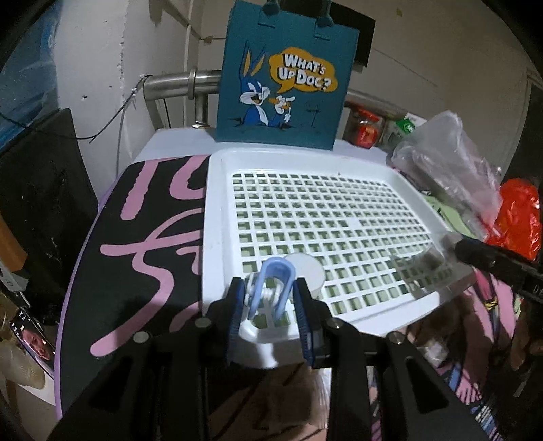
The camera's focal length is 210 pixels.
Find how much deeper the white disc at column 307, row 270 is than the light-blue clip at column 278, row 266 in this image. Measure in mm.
26

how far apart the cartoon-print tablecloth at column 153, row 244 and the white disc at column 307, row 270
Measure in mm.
143

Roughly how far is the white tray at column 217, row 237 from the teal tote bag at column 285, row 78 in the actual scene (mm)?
351

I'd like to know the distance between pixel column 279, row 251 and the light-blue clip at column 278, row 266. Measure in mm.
52

